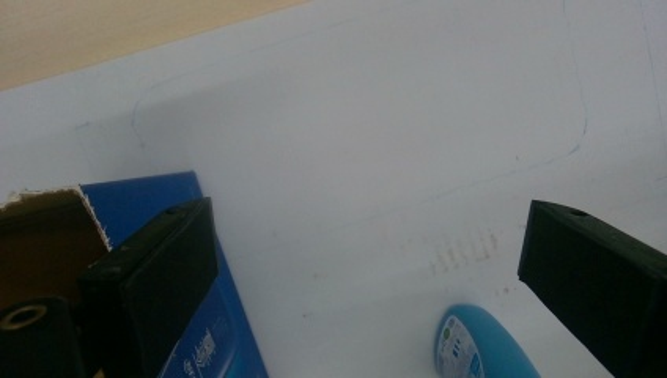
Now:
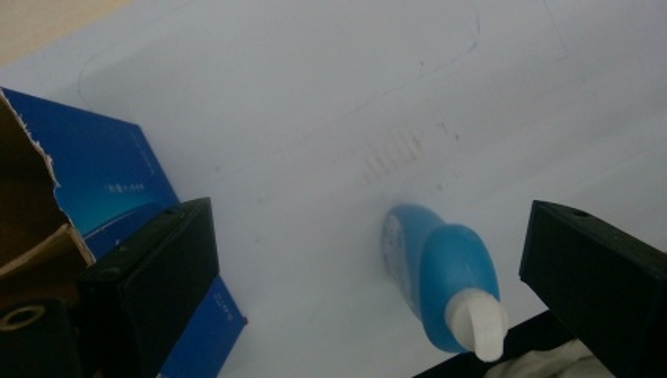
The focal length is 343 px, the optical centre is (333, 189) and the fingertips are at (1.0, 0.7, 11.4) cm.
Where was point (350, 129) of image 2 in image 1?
[425, 217]
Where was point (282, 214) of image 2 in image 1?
[336, 294]
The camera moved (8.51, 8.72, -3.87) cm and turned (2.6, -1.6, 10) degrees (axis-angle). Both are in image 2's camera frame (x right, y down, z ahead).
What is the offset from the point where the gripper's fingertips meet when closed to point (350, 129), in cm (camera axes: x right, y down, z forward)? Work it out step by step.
Match in image 1: (425, 217)
Lens distortion: small
Without the rotation = (425, 217) rotated by (-2.6, 1.6, -10) degrees = (441, 215)
Parallax in x = 441 - 350 = 91 px
Pixels from centre = 441 - 333 = 108 px
Depth = (focal length · move right - pixels from centre · move ahead) / parallax = (343 · 8.51 - 108 · (-3.87)) / 91 = (2918.93 - (-417.96)) / 91 = 3336.89 / 91 = 36.7 cm
Right of the camera = (x - centre x) · depth / focal length = (350 - 333) · 36.7 / 343 = 1.8 cm
Down from the camera = (y - centre y) · depth / focal length = (129 - 189) · 36.7 / 343 = -6.4 cm
Offset = (right, down, depth) - fingertips = (1.8, -6.4, 36.7) - (1.0, 0.7, 11.4) = (0.8, -7.1, 25.3) cm
If I closed now, would that point be between the fingertips? no
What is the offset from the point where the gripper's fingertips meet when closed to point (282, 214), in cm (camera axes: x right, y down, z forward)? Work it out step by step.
Match in image 1: (336, 294)
Lens distortion: small
Without the rotation = (336, 294) rotated by (-2.6, 1.6, -10) degrees = (366, 308)
Parallax in y = 308 - 214 = 94 px
Pixels from centre = 308 - 189 = 119 px
Depth = (focal length · move down - pixels from centre · move ahead) / parallax = (343 · 8.72 - 119 · (-3.87)) / 94 = (2990.96 - (-460.53)) / 94 = 3451.49 / 94 = 36.7 cm
Right of the camera = (x - centre x) · depth / focal length = (282 - 333) · 36.7 / 343 = -5.5 cm
Down from the camera = (y - centre y) · depth / focal length = (214 - 189) · 36.7 / 343 = 2.7 cm
Offset = (right, down, depth) - fingertips = (-5.5, 2.7, 36.7) - (1.0, 0.7, 11.4) = (-6.5, 2.0, 25.3) cm
If I closed now, would that point be between the fingertips? no
